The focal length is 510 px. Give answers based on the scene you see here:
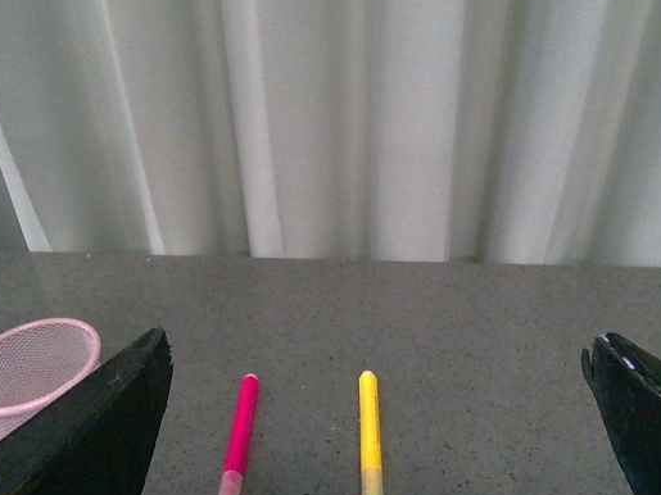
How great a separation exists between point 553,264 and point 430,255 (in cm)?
15.3

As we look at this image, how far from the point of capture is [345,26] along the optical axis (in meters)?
0.53

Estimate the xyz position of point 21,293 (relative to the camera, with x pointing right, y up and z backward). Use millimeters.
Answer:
(-361, -53, -593)

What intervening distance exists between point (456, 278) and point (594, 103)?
24.3cm

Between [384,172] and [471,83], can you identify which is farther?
[384,172]

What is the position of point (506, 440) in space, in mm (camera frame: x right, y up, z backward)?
(140, -154, -411)

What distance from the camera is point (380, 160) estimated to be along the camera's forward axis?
599 mm

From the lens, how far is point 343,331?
0.53 metres

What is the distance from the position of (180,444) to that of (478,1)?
19.33 inches

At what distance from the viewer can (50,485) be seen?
0.07 m

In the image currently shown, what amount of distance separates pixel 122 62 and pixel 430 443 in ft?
1.52

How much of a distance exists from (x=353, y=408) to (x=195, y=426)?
133 mm

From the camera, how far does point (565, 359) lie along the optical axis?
0.49 metres

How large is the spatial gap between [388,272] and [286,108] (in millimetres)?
226

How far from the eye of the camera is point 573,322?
1.758 ft

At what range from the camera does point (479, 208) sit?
0.65 metres

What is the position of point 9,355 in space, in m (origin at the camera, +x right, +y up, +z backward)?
(-0.238, -0.080, -0.377)

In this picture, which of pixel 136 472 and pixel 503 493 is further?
pixel 503 493

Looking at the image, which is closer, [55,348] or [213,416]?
[55,348]

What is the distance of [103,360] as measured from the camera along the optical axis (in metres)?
0.50

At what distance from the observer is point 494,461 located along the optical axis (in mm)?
395

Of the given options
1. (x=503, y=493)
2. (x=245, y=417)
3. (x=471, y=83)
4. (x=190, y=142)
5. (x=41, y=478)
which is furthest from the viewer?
(x=190, y=142)

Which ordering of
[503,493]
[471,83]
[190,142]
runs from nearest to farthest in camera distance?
1. [503,493]
2. [471,83]
3. [190,142]
